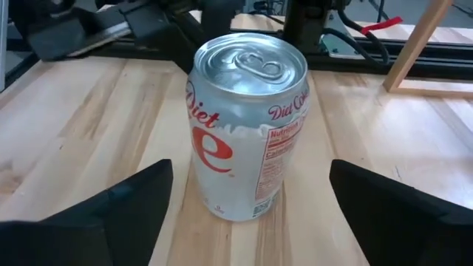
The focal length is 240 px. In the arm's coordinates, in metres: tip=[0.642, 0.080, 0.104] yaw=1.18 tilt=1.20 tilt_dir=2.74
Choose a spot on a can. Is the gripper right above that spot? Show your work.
Can: pixel (247, 133)
Going straight down, the gripper lands at: (246, 252)
Gap right in the picture ≈ -0.004 m
Gap up in the picture ≈ 0.013 m
Picture right, in the arm's axes = (cos(yaw), sin(yaw)) = (cos(1.18), sin(1.18)) = (0.381, 0.925)
Picture up, in the arm's axes = (-sin(yaw), cos(yaw)) = (-0.925, 0.381)
Move = gap right × picture right + gap up × picture up = -0.004 × (0.381, 0.925) + 0.013 × (-0.925, 0.381) = (-0.014, 0.001) m
Target = tip + move = (0.642, 0.080) + (-0.014, 0.001) = (0.628, 0.081) m
Length of the move = √((-0.014)² + 0.001²) = 0.014 m
Lined up (within 0.02 m)? 0.014 < 0.02, so yes
